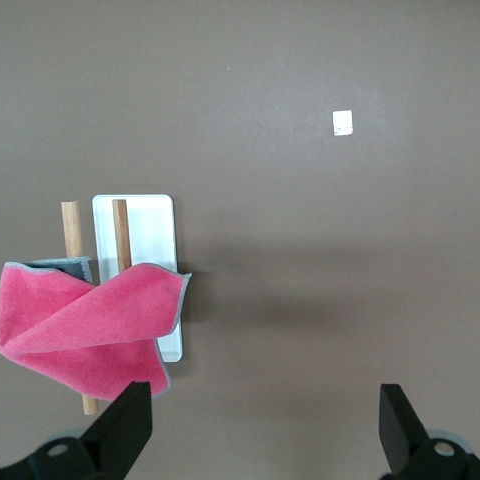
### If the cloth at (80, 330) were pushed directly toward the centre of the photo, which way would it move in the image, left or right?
Right

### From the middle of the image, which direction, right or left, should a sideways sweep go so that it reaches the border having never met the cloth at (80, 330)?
Right

